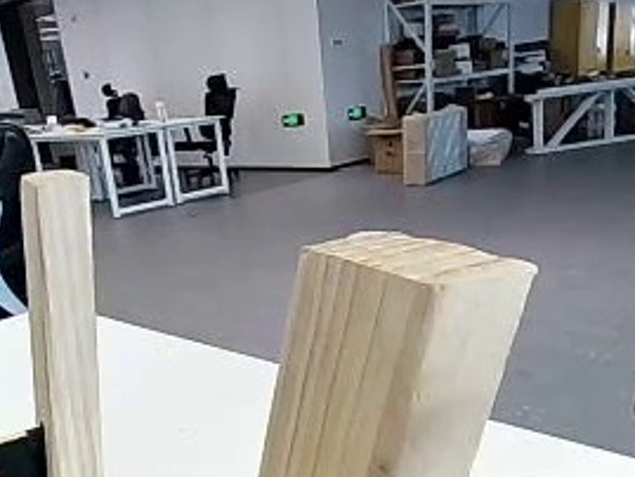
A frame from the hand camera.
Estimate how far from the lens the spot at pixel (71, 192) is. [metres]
Its depth is about 0.209 metres.

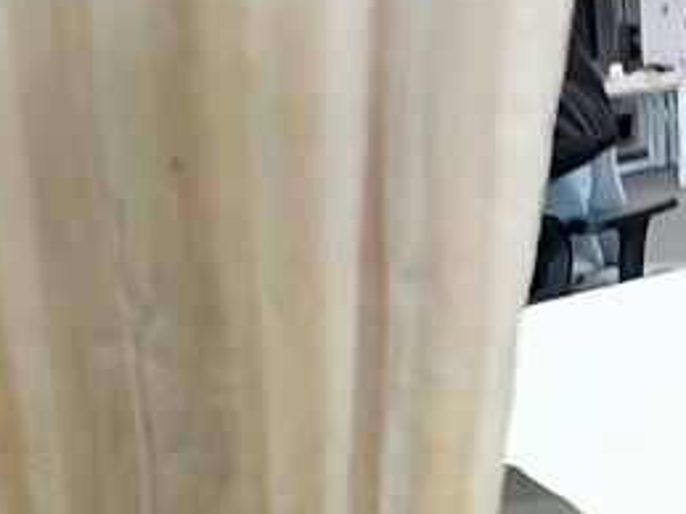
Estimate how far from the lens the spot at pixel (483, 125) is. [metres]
Its depth is about 0.063 metres.

